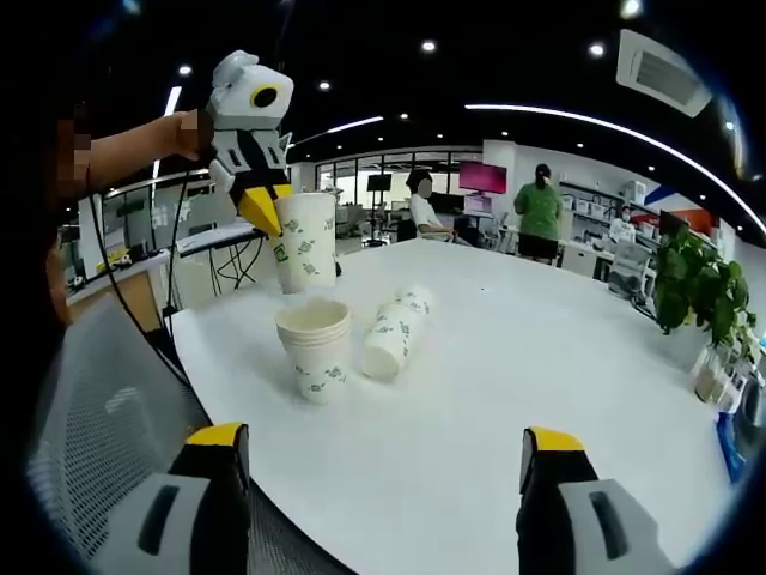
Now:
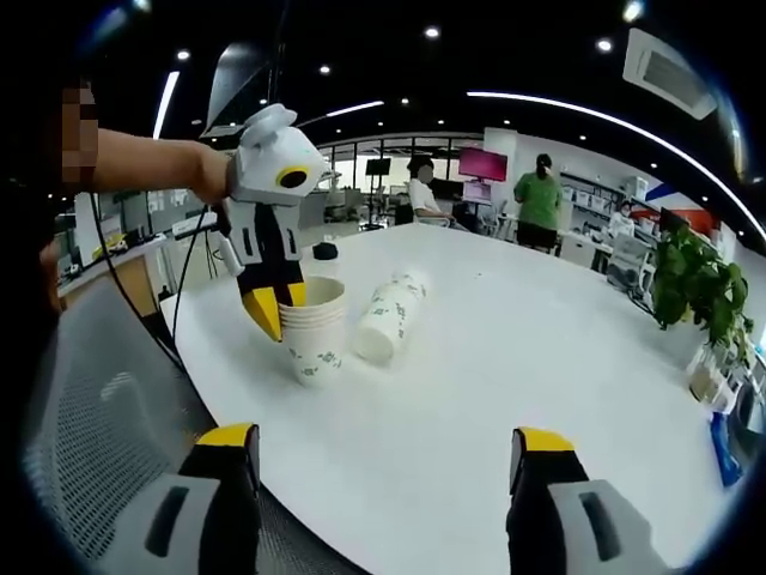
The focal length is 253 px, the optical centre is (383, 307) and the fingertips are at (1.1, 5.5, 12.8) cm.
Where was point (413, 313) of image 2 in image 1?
[417, 331]
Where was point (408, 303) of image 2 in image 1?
[412, 321]
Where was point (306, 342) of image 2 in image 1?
[312, 359]
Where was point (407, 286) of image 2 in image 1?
[410, 305]
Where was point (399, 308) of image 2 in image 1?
[403, 326]
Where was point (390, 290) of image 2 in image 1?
[394, 309]
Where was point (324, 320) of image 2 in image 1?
[329, 337]
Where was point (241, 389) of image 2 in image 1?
[246, 405]
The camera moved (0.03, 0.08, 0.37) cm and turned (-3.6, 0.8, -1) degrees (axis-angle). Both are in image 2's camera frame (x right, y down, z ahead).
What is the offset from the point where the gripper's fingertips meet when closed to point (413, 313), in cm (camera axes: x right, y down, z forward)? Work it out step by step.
Same point in image 1: (417, 331)
Lens distortion: small
Without the rotation = (417, 331) rotated by (3.6, -0.8, 1) degrees = (413, 316)
Disparity in y = 316 − 313 = 3 px, too small to triangulate
Estimated depth ≈ 31.1 cm
Right of the camera = (x − centre x) × depth / focal length = (413 − 383) × 31.1 / 253 = 3.7 cm
Down from the camera = (y − centre y) × depth / focal length = (313 − 307) × 31.1 / 253 = 0.7 cm
Offset = (right, down, depth) − fingertips = (3.7, 0.7, 31.1) − (1.1, 5.5, 12.8) = (2.6, -4.8, 18.3) cm
Between the fingers? no
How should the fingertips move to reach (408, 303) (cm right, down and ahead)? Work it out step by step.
Same point in image 1: (412, 321)
Lens distortion: small
Without the rotation = (412, 321) rotated by (3.6, -0.8, 1) degrees = (408, 306)
Disparity in y = 306 − 303 = 3 px, too small to triangulate
Estimated depth ≈ 31.2 cm
Right of the camera = (x − centre x) × depth / focal length = (408 − 383) × 31.2 / 253 = 3.1 cm
Down from the camera = (y − centre y) × depth / focal length = (303 − 307) × 31.2 / 253 = -0.5 cm
Offset = (right, down, depth) − fingertips = (3.1, -0.5, 31.2) − (1.1, 5.5, 12.8) = (2.0, -6.0, 18.4) cm
Between the fingers? no
